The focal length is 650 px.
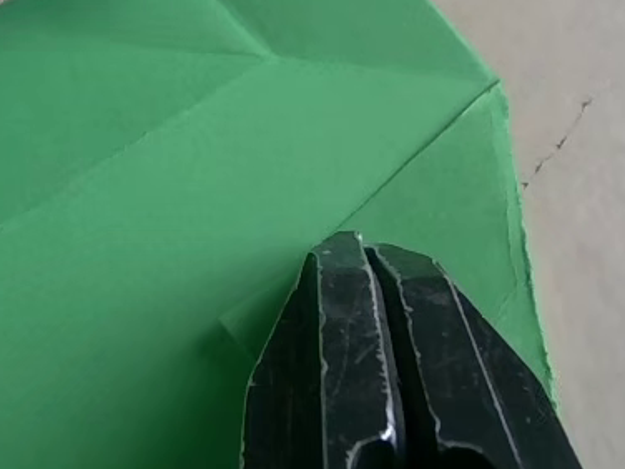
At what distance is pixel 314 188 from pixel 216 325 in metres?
0.029

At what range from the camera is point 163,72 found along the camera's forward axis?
119mm

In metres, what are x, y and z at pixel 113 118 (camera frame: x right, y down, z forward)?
(-0.035, -0.021, 0.115)

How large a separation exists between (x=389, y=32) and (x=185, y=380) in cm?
7.5

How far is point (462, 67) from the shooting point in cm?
12.2

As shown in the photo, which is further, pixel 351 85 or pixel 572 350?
pixel 351 85

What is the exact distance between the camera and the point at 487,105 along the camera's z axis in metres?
0.118

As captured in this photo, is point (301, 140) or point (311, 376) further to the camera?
point (301, 140)

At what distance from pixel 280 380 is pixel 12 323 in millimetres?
55

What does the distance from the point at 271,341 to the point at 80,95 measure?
0.221 ft

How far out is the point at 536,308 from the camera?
4.03 inches

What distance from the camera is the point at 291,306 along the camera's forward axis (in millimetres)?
80

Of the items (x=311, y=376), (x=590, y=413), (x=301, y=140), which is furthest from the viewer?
(x=301, y=140)

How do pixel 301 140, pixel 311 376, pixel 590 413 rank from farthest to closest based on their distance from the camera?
pixel 301 140 → pixel 590 413 → pixel 311 376

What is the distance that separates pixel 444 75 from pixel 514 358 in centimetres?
6.7

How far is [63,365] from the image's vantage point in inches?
3.85

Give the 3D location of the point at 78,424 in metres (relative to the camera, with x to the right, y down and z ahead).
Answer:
(-0.033, 0.026, 0.094)

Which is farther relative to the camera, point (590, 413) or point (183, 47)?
point (183, 47)

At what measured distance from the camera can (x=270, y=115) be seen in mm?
118

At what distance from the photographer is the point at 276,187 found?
112 mm

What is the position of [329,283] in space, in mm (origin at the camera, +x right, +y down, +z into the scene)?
(2, 6, 78)

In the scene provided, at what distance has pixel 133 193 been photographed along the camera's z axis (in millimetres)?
110
